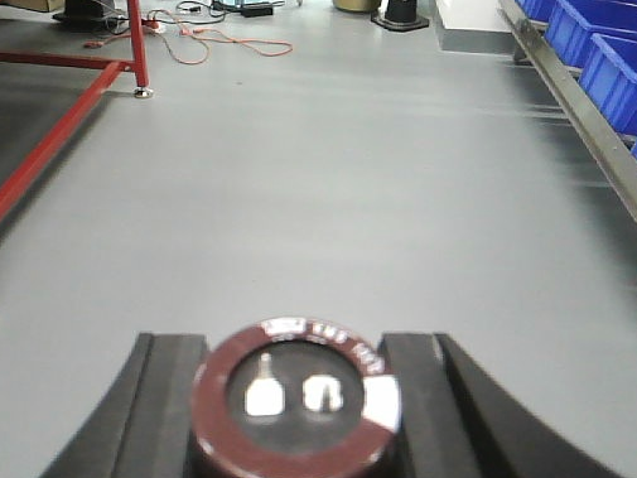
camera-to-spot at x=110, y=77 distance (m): 2.4
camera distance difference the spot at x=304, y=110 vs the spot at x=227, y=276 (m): 0.8
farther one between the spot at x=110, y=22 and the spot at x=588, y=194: spot at x=110, y=22
